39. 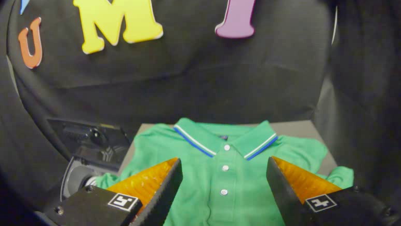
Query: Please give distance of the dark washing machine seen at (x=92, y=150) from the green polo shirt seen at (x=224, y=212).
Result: about 46.8 centimeters
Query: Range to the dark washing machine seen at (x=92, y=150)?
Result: about 44.3 centimeters
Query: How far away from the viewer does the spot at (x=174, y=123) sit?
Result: about 79.6 centimeters
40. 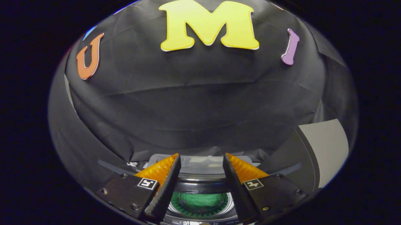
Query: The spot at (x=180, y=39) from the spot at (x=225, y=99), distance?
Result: about 36.3 centimeters
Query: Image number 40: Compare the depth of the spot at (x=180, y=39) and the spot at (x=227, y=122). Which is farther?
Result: the spot at (x=227, y=122)
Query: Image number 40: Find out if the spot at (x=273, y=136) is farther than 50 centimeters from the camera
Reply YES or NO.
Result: YES
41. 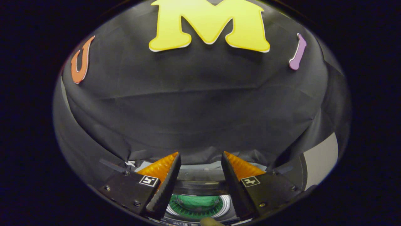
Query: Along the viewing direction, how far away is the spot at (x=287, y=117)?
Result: about 51.5 centimeters
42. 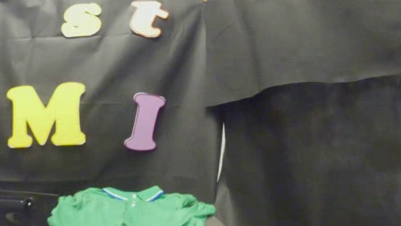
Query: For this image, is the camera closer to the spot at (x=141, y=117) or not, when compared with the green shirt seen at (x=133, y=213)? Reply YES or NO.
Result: NO
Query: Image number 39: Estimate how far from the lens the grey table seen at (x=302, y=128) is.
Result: about 26.6 centimeters
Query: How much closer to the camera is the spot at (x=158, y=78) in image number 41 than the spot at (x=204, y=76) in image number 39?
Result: 33.8 centimeters
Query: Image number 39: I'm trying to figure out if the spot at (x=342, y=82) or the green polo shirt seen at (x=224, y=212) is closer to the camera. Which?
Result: the green polo shirt seen at (x=224, y=212)
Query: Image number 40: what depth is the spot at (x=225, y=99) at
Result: about 48.0 centimeters
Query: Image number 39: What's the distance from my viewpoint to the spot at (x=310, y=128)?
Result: about 26.1 centimeters
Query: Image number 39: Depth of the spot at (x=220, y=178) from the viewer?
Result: about 20.4 centimeters
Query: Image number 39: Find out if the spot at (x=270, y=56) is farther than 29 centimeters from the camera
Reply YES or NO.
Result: YES
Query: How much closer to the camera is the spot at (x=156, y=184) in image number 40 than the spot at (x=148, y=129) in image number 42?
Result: 98.2 centimeters
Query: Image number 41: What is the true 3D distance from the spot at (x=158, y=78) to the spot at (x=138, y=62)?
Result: about 9.9 centimeters
